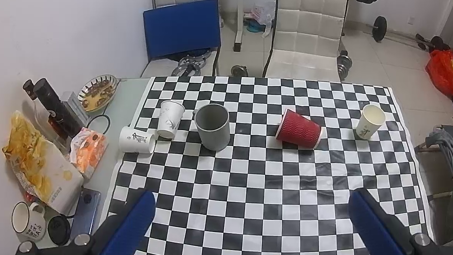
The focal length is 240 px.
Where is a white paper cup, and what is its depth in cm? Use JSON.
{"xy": [170, 119], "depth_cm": 64.0}
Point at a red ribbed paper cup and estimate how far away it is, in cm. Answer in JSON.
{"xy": [300, 128], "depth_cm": 60.6}
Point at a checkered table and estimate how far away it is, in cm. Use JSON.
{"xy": [268, 206], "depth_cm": 55.3}
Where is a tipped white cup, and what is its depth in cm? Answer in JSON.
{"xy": [136, 140], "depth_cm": 59.2}
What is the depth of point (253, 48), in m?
2.175
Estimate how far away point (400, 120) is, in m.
0.719
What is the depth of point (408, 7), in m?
2.150
